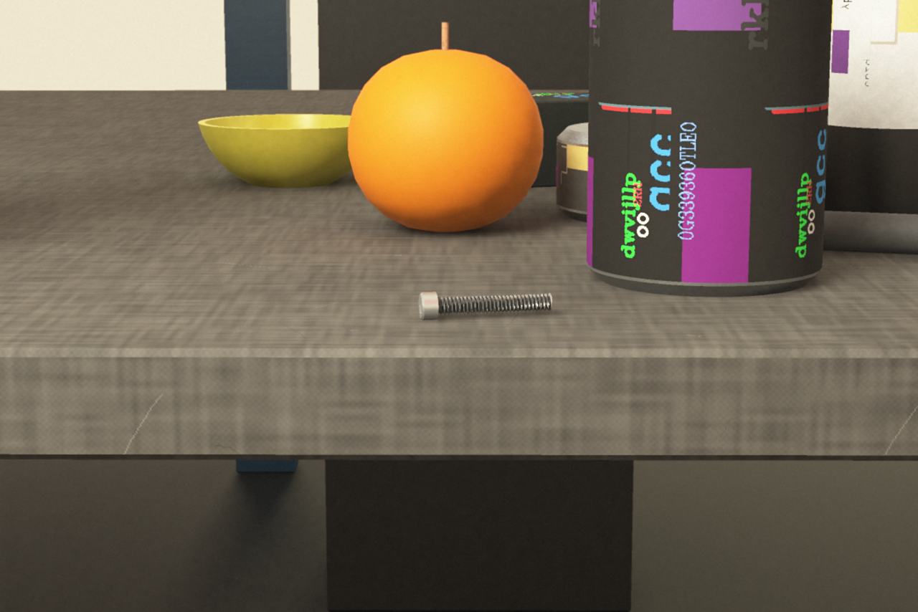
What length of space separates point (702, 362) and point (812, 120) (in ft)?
0.359

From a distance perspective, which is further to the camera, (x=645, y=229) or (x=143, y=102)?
(x=143, y=102)

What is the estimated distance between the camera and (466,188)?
0.619 metres

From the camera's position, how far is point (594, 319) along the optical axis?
48.5cm

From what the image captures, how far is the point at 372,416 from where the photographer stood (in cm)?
44.9

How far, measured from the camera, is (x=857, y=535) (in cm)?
279.8

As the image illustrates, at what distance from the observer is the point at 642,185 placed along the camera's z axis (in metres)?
0.516

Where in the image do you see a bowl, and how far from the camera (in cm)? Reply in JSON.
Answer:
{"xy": [281, 147], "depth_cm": 76.3}

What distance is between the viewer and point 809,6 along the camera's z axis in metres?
0.508

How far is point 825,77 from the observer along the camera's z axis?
52.3 centimetres

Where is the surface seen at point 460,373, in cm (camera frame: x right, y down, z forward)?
(0.0, 1.8, 44.7)

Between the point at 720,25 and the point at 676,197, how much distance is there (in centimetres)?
5.2

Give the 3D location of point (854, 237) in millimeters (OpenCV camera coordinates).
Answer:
(136, -24, 596)

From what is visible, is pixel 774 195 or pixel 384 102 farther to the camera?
pixel 384 102

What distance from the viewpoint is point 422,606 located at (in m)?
2.460

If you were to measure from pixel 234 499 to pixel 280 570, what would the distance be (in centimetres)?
37.9

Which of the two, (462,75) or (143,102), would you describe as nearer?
(462,75)

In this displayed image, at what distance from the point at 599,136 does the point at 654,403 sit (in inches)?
4.43
